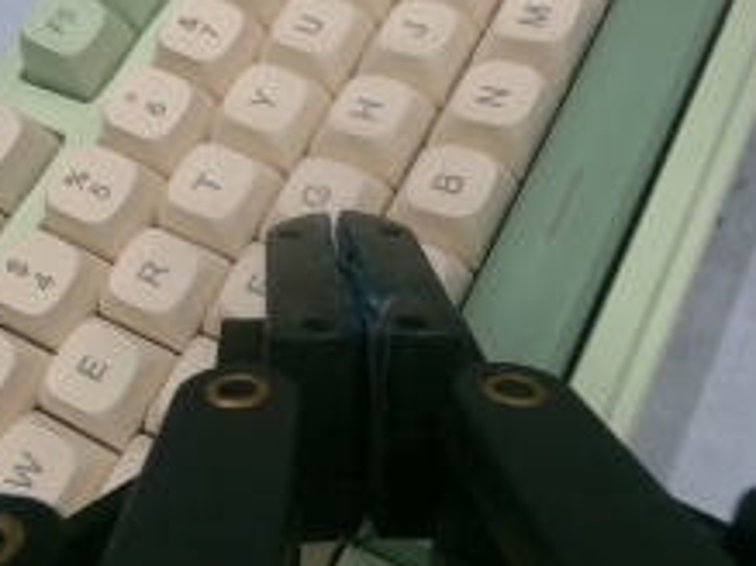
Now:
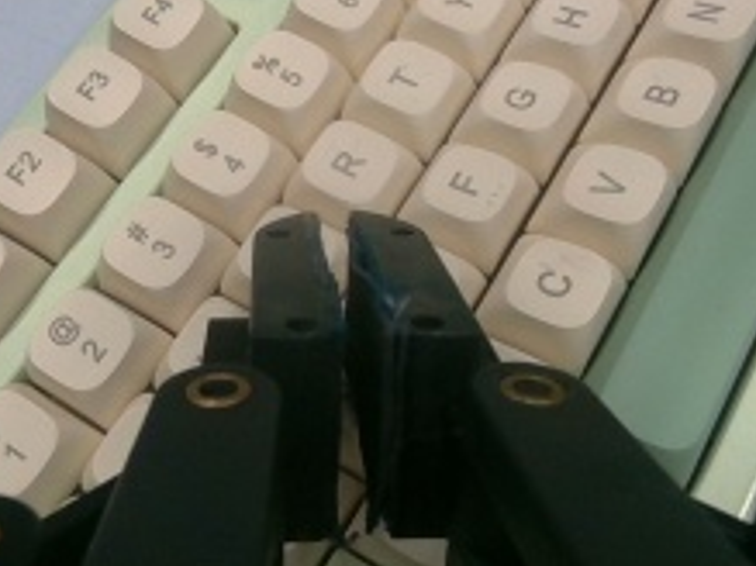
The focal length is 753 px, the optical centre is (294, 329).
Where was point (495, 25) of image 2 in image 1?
[296, 122]
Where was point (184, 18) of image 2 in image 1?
[3, 138]
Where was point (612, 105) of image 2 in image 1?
[403, 196]
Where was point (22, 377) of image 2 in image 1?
out of view
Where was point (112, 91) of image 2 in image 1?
out of view
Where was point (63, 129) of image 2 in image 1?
out of view
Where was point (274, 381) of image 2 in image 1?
on the gripper
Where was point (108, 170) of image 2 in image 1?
out of view
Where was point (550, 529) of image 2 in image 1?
on the gripper
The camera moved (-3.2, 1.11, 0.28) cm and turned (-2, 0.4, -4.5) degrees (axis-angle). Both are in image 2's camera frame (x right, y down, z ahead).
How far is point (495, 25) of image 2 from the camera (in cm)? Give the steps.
In image 1: (296, 122)
Lens distortion: small
Without the rotation = (296, 122) rotated by (2, -0.4, 4.5) degrees = (308, 94)
Shift in x = 308 - 495 = -187 px
Pixels from centre = 308 - 294 = 14 px
Depth = (focal length * move right - pixels from centre * move ahead) / shift = (753 * (-3.2) - 14 * 0.28) / (-187) = (-2409.6 - 3.92) / (-187) = -2413.52 / (-187) = 12.9 cm
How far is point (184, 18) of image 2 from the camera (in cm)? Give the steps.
In image 1: (3, 138)
Lens distortion: small
Without the rotation = (3, 138) rotated by (2, -0.4, 4.5) degrees = (11, 86)
Shift in x = 11 - 184 = -173 px
Pixels from centre = 11 - 294 = -283 px
Depth = (focal length * move right - pixels from centre * move ahead) / shift = (753 * (-3.2) - (-283) * 0.28) / (-173) = (-2409.6 - (-79.24)) / (-173) = -2330.36 / (-173) = 13.5 cm
